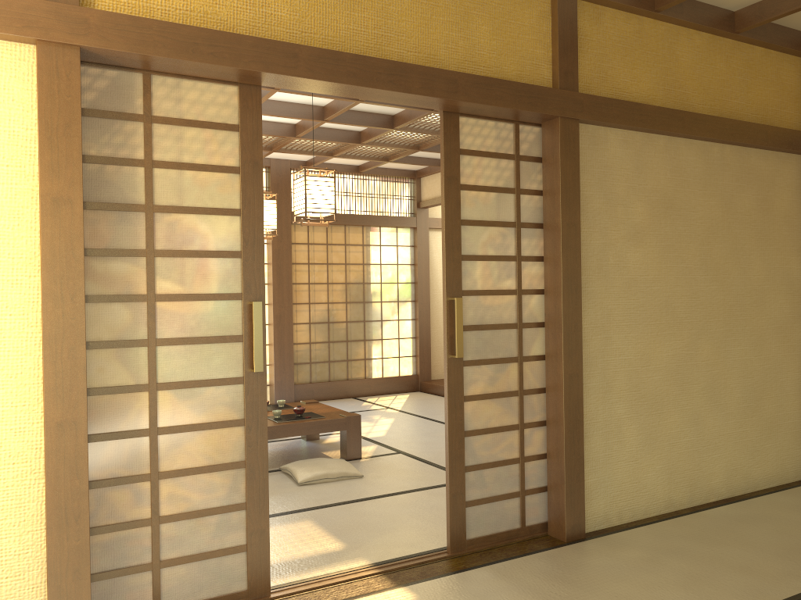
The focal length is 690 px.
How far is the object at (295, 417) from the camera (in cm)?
553.3
